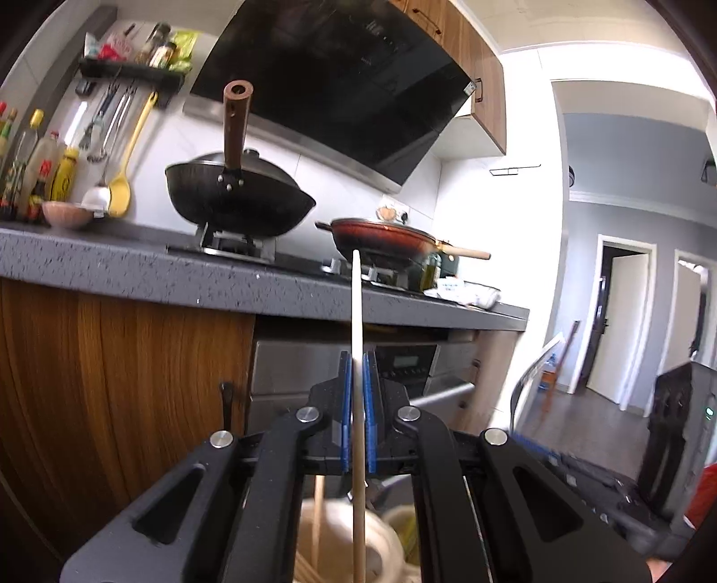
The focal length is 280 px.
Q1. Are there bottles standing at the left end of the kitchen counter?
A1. Yes, several bottles stand at the left end of the counter.

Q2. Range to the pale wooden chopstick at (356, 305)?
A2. 14.8 cm.

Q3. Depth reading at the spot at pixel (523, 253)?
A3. 98.8 cm.

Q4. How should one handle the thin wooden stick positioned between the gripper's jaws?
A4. It should be held gently but securely, without excessive squeezing or bending, as a thin stick may snap.

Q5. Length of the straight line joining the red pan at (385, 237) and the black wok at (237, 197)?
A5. 39.1 cm.

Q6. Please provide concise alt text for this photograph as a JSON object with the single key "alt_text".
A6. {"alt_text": "A low-angle view of a kitchen with cookware on a stove, seen from behind a black robotic gripper."}

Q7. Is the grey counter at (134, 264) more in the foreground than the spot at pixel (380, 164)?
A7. Yes.

